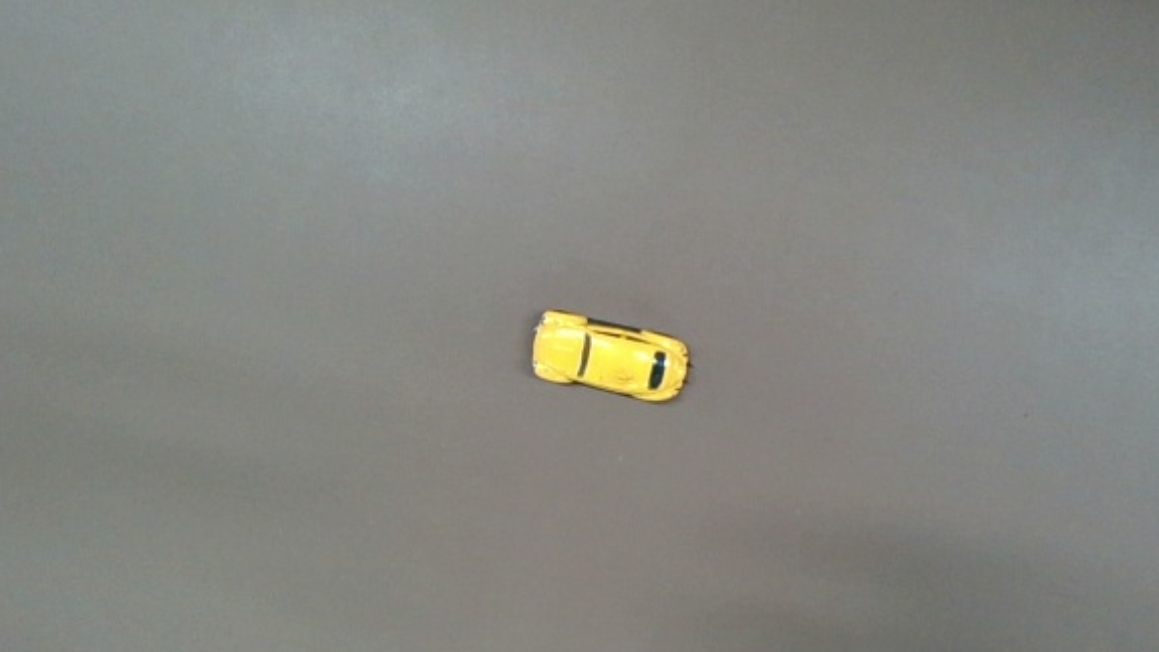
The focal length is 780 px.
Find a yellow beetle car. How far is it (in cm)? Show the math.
Location: (578, 349)
Edges: (533, 341), (687, 372)
Apparent span = sqrt((687 - 533)^2 + (372 - 341)^2) = 157 px
Real span: about 10.6 cm
Depth = focal length * real span / apparent span = 780 * 10.6 / 157 = 52.7 cm
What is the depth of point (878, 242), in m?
0.53
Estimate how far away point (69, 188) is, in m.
0.54
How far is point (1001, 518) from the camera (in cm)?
56.3
